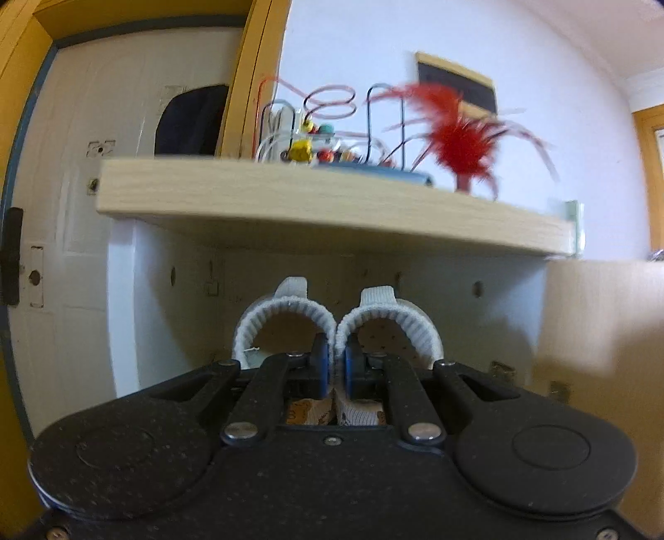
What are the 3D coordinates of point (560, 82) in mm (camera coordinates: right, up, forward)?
(936, 803, 841)

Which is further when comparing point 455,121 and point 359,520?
point 455,121

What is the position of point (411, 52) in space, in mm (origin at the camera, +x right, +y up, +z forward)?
(217, 642, 705)

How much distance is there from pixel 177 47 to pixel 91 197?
544 millimetres

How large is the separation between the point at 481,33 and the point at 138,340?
48.71 inches

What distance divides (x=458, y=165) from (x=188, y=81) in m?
0.891

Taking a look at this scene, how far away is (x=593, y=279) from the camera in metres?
0.146

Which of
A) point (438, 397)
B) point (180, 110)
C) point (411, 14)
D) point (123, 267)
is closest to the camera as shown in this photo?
point (438, 397)

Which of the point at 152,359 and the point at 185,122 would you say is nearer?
the point at 152,359

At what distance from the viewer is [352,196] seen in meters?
0.134

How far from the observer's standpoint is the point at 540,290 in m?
0.191

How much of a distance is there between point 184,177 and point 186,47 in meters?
0.993

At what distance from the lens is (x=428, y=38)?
0.710 metres

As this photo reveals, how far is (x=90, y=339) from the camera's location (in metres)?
0.718

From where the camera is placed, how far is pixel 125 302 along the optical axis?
0.127 metres

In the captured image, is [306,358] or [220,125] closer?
[306,358]

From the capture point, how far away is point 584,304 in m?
0.152

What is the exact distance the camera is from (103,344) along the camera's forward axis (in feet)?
2.402

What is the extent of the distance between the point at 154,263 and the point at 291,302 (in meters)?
0.093

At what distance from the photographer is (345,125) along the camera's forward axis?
0.678 meters

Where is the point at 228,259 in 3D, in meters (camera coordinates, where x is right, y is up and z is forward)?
(-0.199, 0.029, 0.548)

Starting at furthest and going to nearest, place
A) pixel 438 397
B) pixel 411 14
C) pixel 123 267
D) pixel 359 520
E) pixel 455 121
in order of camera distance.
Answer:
pixel 411 14 → pixel 455 121 → pixel 123 267 → pixel 438 397 → pixel 359 520

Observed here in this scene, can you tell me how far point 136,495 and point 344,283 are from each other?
0.577m
